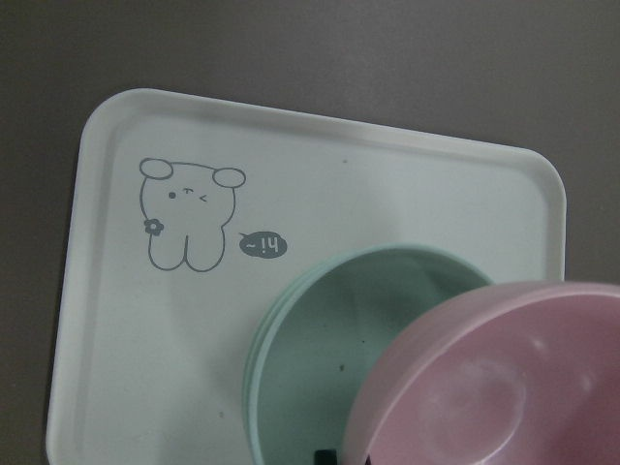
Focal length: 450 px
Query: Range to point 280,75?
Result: The depth is 282mm.
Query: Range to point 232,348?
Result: The depth is 263mm.
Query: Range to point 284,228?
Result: The depth is 275mm.
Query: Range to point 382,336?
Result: The depth is 263mm.
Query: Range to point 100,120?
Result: The depth is 248mm.
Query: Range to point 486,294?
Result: The depth is 185mm.
